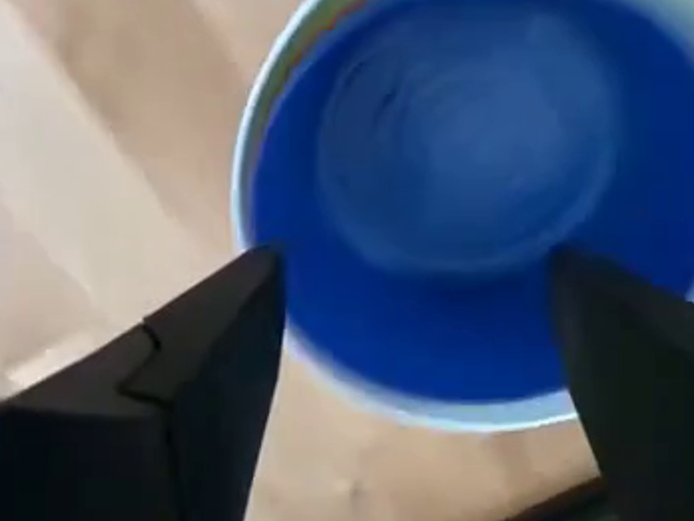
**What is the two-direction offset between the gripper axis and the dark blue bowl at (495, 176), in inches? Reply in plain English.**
Aligning the claw with the dark blue bowl at (495, 176) in the tool frame takes 1.3 inches right and 1.0 inches down.

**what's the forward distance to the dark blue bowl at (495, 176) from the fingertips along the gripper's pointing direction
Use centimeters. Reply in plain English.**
For the fingertips to be even with the dark blue bowl at (495, 176), the arm must advance 10.7 centimeters.

